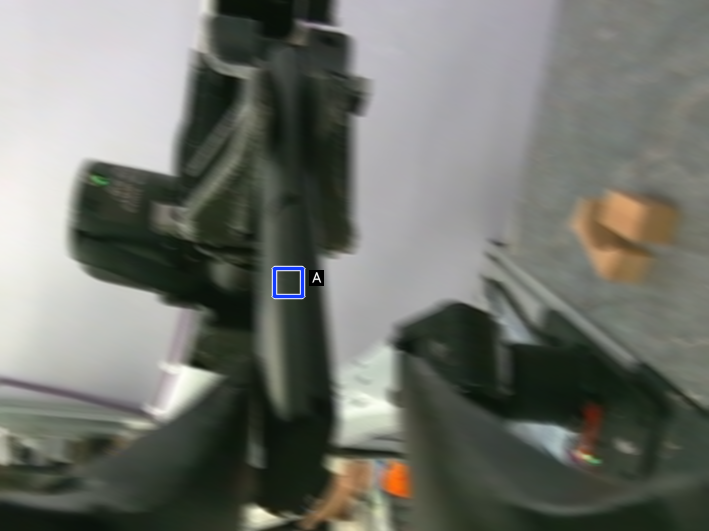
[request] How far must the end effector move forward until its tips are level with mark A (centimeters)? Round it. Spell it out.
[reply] One centimetre.
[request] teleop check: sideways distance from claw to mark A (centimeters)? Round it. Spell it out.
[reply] Left by one centimetre.
